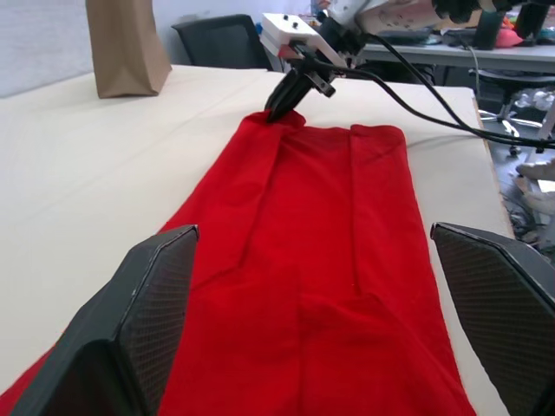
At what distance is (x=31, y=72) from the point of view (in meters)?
0.61

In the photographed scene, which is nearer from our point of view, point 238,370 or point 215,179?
point 238,370

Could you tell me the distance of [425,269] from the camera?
22.4cm

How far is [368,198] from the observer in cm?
29.6

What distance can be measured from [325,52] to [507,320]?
0.35m

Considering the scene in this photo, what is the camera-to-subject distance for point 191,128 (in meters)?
0.48

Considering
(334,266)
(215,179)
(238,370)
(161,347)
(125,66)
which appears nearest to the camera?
(161,347)

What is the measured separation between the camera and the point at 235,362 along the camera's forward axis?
6.72 inches

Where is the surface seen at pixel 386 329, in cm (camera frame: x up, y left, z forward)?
(-6.4, -5.6, 17.8)

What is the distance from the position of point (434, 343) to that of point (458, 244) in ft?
0.38

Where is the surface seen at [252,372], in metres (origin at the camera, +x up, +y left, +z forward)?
(-0.081, 0.012, 0.167)

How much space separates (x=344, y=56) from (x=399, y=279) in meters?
0.28

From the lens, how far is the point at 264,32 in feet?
1.20

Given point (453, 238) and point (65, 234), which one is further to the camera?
point (65, 234)

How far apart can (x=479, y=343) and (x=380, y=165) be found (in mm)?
282

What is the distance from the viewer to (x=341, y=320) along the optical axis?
0.19 metres

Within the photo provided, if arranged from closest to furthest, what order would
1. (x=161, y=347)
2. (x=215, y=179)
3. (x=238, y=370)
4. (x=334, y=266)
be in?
(x=161, y=347) → (x=238, y=370) → (x=334, y=266) → (x=215, y=179)

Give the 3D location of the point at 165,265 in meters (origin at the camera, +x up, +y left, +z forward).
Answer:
(-0.013, 0.024, 0.074)

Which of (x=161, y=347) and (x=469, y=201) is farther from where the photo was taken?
(x=469, y=201)

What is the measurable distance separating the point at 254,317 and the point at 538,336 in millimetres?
148

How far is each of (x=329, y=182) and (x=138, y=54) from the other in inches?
17.62

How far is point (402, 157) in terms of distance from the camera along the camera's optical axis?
1.180 ft

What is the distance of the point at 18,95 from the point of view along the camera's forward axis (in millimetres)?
618
